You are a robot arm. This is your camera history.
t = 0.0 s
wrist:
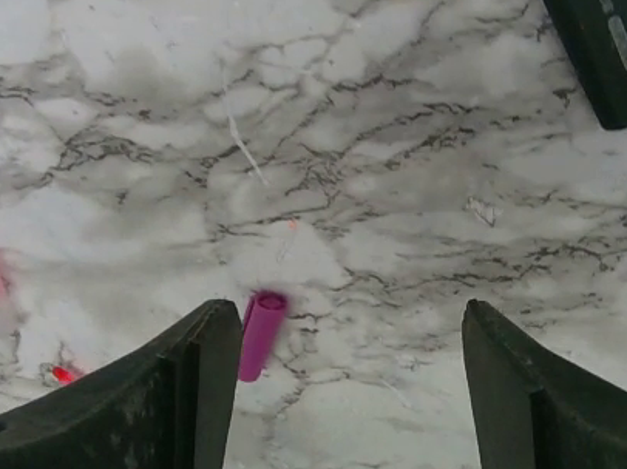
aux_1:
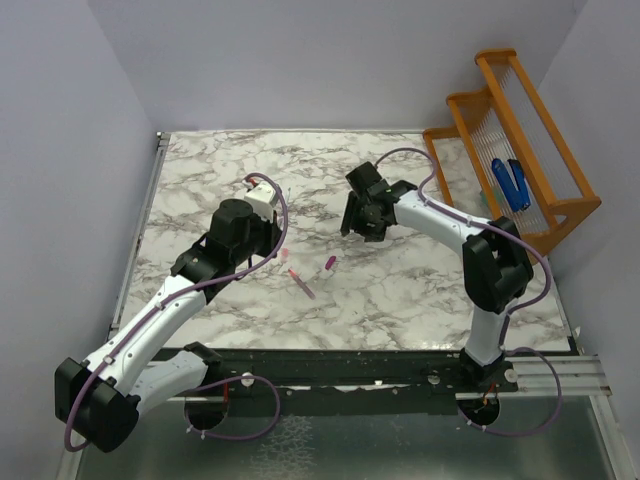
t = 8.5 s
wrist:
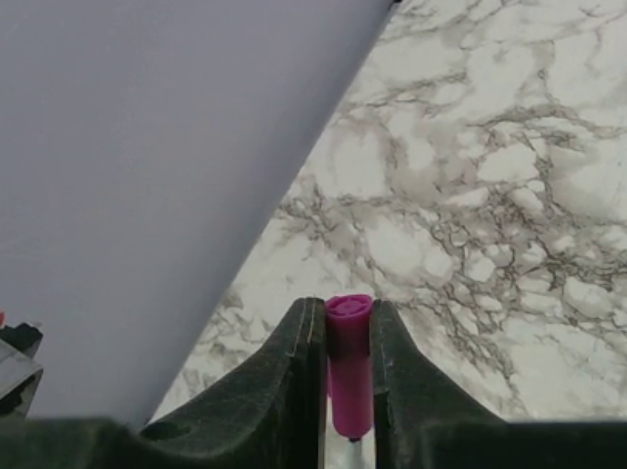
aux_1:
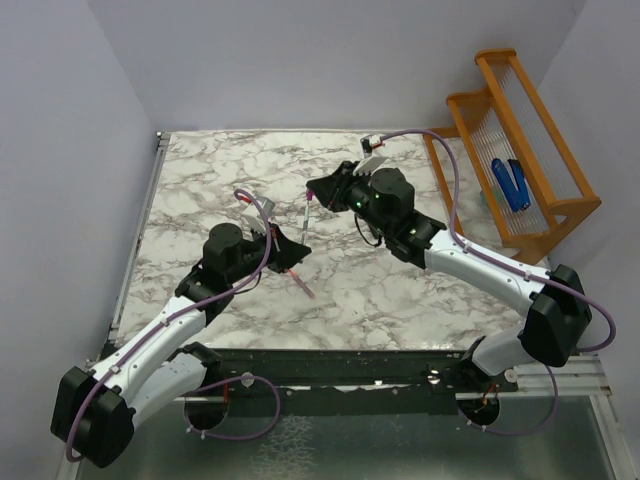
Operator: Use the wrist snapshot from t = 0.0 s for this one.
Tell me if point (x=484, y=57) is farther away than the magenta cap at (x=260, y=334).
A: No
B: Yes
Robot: A
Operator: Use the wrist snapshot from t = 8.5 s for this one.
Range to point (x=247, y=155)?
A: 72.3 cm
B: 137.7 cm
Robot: A
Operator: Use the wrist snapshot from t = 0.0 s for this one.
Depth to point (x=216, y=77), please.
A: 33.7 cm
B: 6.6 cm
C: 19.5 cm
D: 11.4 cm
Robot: C
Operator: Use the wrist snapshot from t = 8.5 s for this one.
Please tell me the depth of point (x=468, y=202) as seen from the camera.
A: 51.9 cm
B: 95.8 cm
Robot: A
